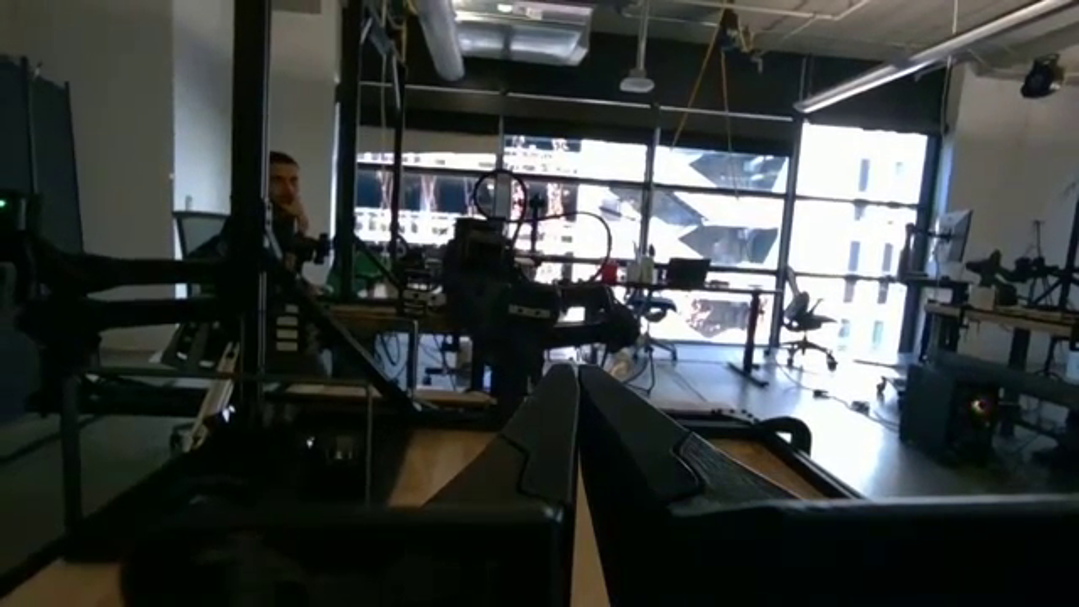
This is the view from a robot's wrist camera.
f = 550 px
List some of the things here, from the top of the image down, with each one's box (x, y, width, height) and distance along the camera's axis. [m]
1. computer monitor: [934, 209, 39, 56]; 4.191 m
2. computer monitor: [664, 258, 47, 30]; 4.509 m
3. black office chair: [779, 266, 59, 105]; 4.912 m
4. black standing desk: [610, 282, 169, 106]; 4.823 m
5. wooden workbench: [924, 302, 155, 35]; 2.911 m
6. black computer tower: [899, 364, 101, 100]; 3.030 m
7. wooden workbench: [287, 384, 209, 24]; 0.889 m
8. wooden workbench: [0, 430, 823, 177]; 0.667 m

